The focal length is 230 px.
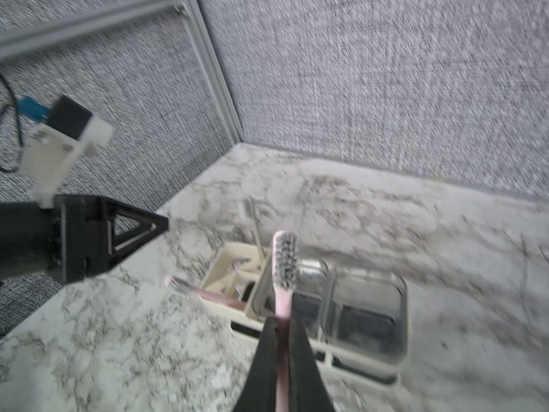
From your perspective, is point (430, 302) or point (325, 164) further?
point (325, 164)

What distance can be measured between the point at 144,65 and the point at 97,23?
10.8 cm

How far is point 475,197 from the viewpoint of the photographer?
397 millimetres

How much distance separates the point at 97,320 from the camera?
1.462 ft

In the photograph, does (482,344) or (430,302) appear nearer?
(482,344)

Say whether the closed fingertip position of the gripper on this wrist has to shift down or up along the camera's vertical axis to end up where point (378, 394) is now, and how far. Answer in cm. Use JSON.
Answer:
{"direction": "down", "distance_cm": 15.0}

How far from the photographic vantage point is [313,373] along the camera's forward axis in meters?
0.066

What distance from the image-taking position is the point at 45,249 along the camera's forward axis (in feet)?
0.622

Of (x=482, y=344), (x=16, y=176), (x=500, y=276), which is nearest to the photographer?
(x=482, y=344)

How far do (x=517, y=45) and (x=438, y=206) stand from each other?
0.236 metres

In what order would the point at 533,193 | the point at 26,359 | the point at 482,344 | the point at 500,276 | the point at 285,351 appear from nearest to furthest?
the point at 285,351
the point at 482,344
the point at 500,276
the point at 533,193
the point at 26,359

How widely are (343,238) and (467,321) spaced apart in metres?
0.199

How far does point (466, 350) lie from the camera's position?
0.265 m

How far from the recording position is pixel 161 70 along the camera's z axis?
60.4 centimetres

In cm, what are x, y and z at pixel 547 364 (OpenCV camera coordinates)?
(29.2, 15.8, 23.8)

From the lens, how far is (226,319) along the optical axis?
37.6cm

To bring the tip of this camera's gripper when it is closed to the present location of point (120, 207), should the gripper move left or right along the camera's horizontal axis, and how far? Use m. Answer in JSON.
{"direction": "left", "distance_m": 0.157}

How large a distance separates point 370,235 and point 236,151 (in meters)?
0.533

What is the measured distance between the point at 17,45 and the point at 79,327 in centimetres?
48.4

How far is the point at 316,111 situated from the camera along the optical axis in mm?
570

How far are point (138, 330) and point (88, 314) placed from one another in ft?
0.442

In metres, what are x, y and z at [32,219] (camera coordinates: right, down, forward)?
(-0.192, 0.010, 0.191)

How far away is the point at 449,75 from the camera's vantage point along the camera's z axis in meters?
0.358

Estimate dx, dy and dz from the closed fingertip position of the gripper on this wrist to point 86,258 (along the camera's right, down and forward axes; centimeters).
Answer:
(-16.2, -0.8, 10.5)

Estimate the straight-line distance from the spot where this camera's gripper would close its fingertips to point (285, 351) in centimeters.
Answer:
1.2

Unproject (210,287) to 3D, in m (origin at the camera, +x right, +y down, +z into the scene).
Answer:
(-0.078, 0.092, 0.286)

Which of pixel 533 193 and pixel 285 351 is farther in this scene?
pixel 533 193
